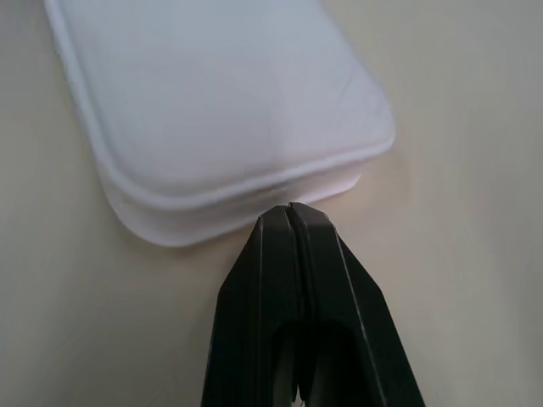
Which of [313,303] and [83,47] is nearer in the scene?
[313,303]

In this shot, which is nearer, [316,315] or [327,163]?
[316,315]

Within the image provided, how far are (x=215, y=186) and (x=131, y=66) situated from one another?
0.04m

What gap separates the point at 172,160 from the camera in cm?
7.9

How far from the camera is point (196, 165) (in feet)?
0.26

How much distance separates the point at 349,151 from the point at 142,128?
0.06 metres

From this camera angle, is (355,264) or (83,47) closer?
(355,264)

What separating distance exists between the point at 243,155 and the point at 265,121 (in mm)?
13

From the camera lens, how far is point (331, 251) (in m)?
0.07

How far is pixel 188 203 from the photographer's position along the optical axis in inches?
3.05

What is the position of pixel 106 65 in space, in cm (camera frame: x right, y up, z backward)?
(-4.3, 3.7, -8.9)

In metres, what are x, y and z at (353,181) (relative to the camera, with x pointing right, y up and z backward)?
(0.029, 0.007, -0.112)

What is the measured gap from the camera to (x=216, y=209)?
8.3cm

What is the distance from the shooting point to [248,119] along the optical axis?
0.09 m

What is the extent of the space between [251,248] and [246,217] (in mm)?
24

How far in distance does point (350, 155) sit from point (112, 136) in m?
0.06

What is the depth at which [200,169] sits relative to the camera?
0.263 ft

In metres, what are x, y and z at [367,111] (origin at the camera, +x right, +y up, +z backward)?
(0.031, 0.029, -0.104)

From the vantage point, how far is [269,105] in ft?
0.31

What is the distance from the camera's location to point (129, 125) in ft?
0.27
